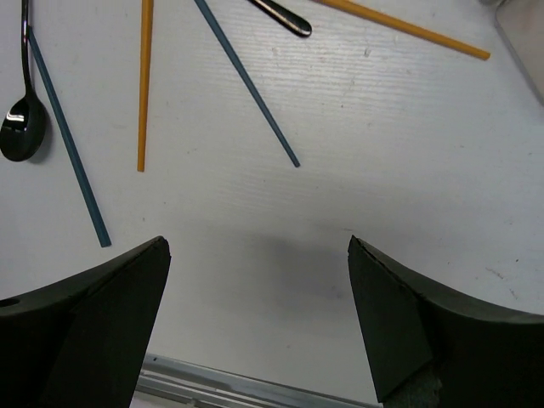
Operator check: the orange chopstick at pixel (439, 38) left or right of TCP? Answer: Right
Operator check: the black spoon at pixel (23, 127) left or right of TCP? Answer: Left
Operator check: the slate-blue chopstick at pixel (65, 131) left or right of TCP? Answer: Left
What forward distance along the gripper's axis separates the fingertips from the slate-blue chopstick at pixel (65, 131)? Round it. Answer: 14 cm
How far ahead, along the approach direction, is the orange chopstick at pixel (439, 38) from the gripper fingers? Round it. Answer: 15 cm
